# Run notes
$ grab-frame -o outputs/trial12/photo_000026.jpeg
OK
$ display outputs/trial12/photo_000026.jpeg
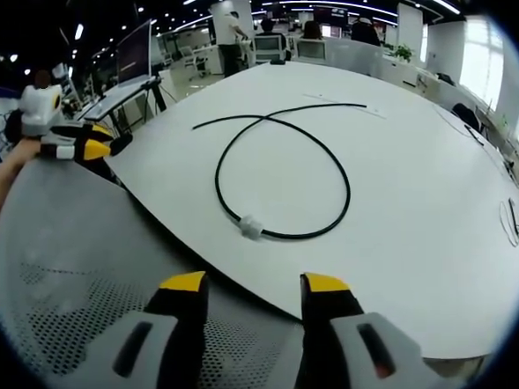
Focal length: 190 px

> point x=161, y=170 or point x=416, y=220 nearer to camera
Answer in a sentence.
Between point x=161, y=170 and point x=416, y=220, the one closer to the camera is point x=416, y=220.
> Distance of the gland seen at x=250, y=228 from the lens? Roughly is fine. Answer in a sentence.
The gland seen at x=250, y=228 sits 10 in from the camera.
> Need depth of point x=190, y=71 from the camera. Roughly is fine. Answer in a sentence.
The distance between the lens and point x=190, y=71 is 160 in.
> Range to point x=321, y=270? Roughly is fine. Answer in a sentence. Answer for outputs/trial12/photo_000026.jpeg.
Point x=321, y=270 has a depth from the camera of 8 in.
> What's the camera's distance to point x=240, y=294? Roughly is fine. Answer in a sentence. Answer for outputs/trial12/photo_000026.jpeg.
Looking through the camera, point x=240, y=294 is about 8 in away.
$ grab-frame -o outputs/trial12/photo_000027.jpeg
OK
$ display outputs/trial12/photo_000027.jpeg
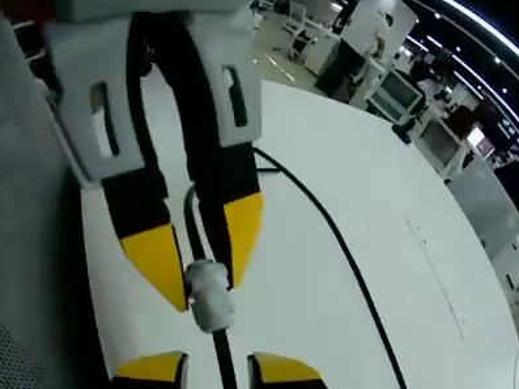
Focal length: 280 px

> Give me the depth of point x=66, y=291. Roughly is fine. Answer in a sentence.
As far as I can tell, point x=66, y=291 is 7 in from the camera.
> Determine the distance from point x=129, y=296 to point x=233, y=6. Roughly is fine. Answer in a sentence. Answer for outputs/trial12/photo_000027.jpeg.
Measured point to point, point x=129, y=296 and point x=233, y=6 are 9 in apart.
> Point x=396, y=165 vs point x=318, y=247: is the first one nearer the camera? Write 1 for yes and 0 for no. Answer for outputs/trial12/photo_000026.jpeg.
0
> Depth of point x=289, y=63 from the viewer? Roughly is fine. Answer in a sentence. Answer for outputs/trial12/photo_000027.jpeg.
Along the camera's viewing axis, point x=289, y=63 is 166 in out.
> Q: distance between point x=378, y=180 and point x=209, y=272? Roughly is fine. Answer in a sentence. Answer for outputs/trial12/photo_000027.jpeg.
Point x=209, y=272 lies at a distance from point x=378, y=180 of about 22 in.
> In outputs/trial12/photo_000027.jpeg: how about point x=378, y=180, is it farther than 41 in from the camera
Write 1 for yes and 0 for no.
0
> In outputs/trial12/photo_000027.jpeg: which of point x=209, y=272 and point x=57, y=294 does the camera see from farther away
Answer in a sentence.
Of point x=209, y=272 and point x=57, y=294, the one sitting further away is point x=57, y=294.
